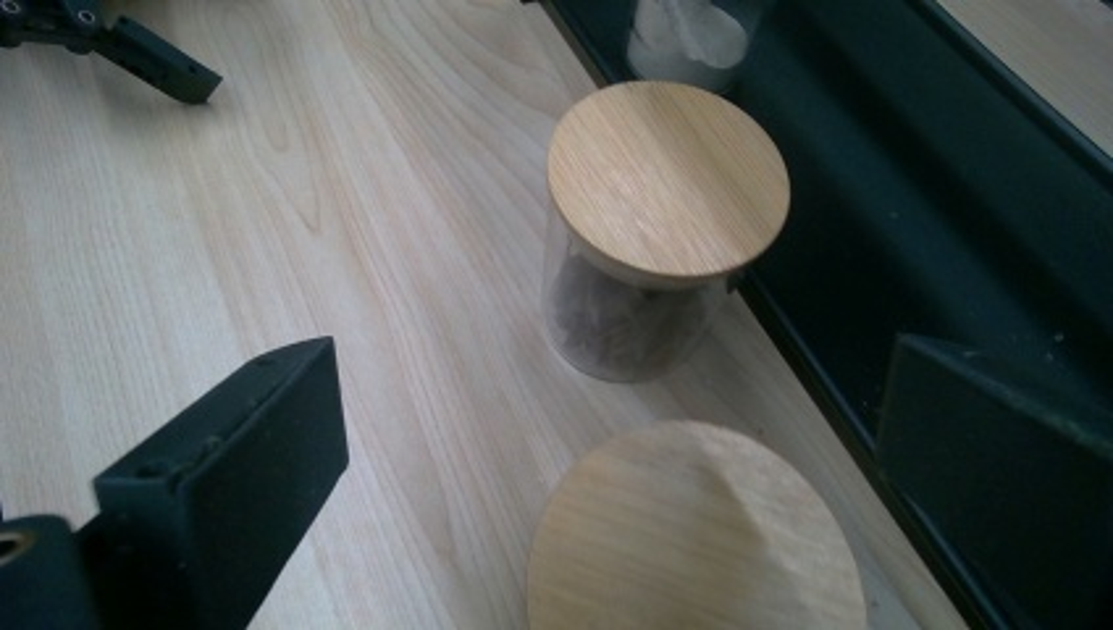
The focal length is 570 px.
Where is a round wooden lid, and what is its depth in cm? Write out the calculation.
Pixel: (689, 534)
Opposite edges: (539, 526), (838, 526)
Size in pixels = 838 - 539 = 299 px
True size: about 6.2 cm
Distance from the camera = focal length * true size / size in pixels = 570 * 6.2 / 299 = 11.8 cm
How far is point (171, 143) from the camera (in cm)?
25.4
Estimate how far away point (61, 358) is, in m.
0.208
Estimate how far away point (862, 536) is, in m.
0.200
